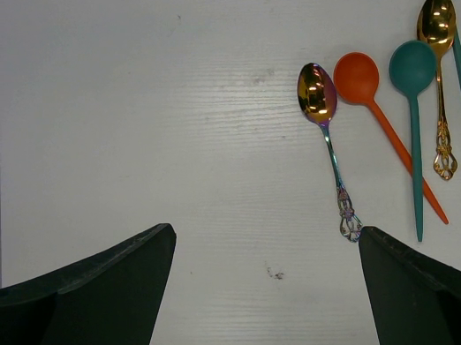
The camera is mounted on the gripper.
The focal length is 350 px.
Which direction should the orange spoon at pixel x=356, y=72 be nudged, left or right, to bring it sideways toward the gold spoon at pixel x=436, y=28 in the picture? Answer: Right
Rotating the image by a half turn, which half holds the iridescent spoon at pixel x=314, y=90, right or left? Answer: Left
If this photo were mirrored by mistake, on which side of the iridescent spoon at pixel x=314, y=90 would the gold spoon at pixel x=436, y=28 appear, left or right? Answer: Left
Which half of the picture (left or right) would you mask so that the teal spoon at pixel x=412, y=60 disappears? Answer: Right
